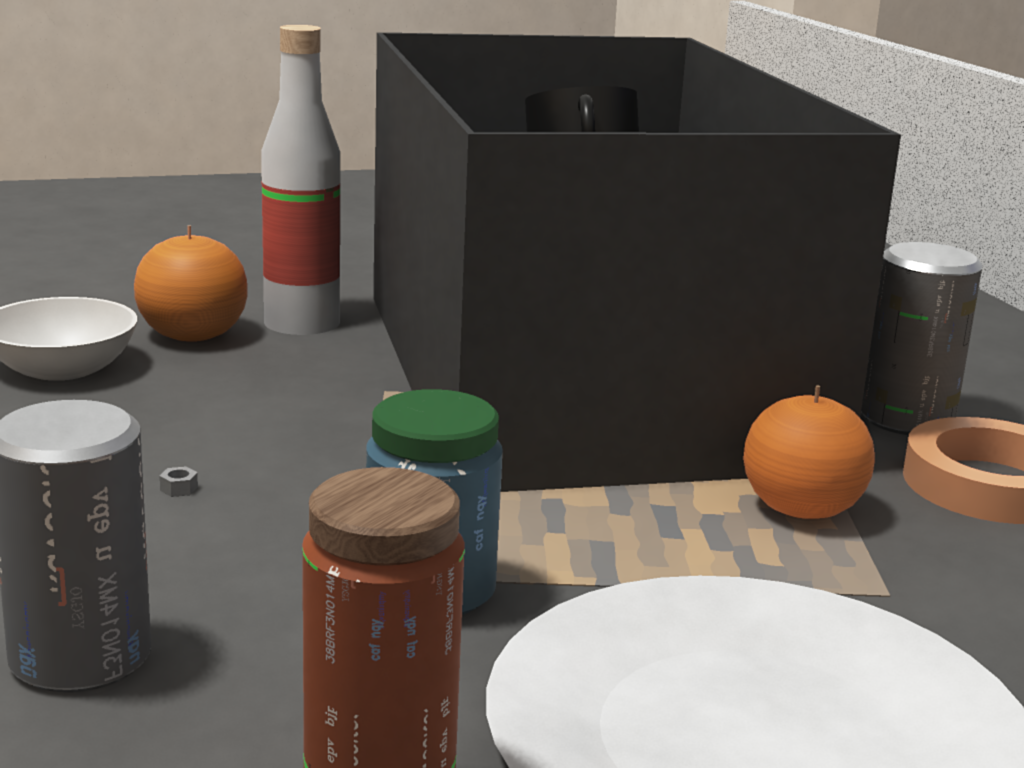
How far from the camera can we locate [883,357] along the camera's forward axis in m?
0.995

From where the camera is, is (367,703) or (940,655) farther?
(940,655)

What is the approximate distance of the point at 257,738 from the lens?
645 mm

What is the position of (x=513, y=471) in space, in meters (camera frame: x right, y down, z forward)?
(0.001, 0.053, 0.885)

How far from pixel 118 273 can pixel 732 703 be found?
0.769m

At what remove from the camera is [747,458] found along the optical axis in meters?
0.865

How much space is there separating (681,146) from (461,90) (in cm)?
38.2

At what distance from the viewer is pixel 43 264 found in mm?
1273

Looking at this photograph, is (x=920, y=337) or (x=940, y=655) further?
(x=920, y=337)

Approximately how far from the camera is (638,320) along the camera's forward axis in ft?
2.840

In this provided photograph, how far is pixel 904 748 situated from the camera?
65.4 cm

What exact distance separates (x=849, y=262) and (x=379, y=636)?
460mm

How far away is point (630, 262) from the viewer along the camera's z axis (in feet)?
2.791

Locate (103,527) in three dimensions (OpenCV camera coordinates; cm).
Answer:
(-18.1, 6.4, 64.5)

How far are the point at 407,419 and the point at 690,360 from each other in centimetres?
23.0

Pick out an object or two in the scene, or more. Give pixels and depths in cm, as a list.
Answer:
- jar (382, 621): 53.4 cm
- bottle (301, 196): 109.6 cm

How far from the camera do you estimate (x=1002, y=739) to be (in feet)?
2.120

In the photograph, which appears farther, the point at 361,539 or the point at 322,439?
the point at 322,439
